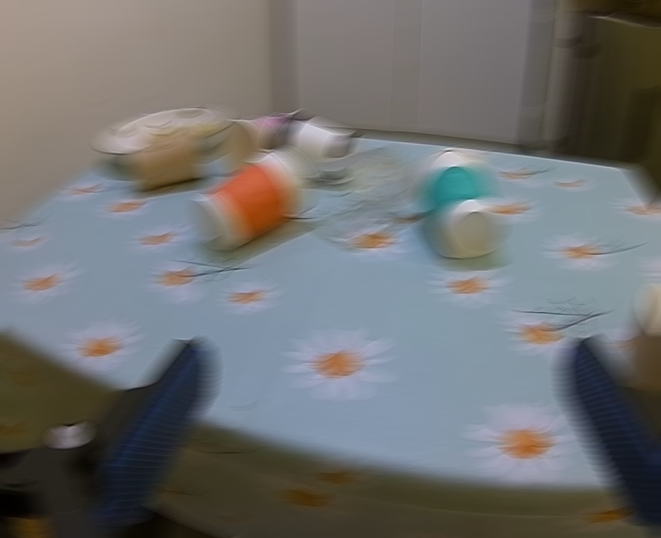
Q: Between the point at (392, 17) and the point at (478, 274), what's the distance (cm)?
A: 147.7 centimetres
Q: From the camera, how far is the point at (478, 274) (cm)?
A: 37.4 centimetres
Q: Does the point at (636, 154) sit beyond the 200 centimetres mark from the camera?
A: nope
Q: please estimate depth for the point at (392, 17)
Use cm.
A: 149.6 centimetres
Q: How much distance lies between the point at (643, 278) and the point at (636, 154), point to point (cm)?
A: 96.0 centimetres
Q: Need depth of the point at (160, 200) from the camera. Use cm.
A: 51.2 centimetres
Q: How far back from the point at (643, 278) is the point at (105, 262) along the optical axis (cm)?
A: 6.6 centimetres
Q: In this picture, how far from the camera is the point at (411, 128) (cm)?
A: 173.7 centimetres
